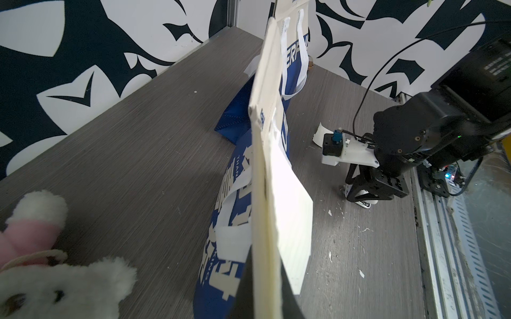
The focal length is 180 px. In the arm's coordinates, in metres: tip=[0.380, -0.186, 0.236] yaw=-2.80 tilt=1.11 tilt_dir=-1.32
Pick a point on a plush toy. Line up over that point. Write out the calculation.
Plush toy: pixel (55, 282)
Spot straight below the gripper: (236, 278)
Gap right in the image ≈ -0.182 m
Gap up in the image ≈ -0.007 m
Image right, in the arm's axes = (cos(yaw), sin(yaw)) = (cos(-2.80), sin(-2.80)) = (-0.942, -0.335)
Image up, in the arm's axes = (-sin(yaw), cos(yaw)) = (0.335, -0.942)
Move = gap right × image right + gap up × image up = -0.182 × (-0.942, -0.335) + (-0.007) × (0.335, -0.942) = (0.169, 0.068) m
Goal = tip + move = (0.380, -0.186) + (0.169, 0.068) = (0.549, -0.118) m
Distance to move = √(0.169² + 0.068²) = 0.182 m
Lined up before moving (within 0.02 m)? 0.182 ≥ 0.02, so no
